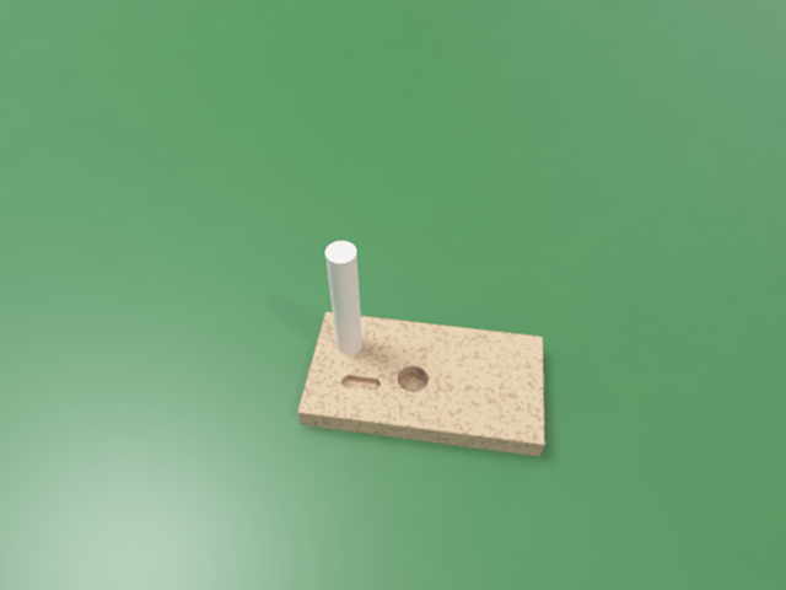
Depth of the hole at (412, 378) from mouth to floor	0.4 inches
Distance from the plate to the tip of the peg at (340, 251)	2.7 inches
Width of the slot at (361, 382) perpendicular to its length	0.3 inches
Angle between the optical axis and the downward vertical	41 degrees
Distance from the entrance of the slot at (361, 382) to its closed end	0.2 inches
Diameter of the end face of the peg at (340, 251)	0.5 inches
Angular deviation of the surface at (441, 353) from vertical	90 degrees
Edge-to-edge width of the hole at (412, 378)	0.6 inches
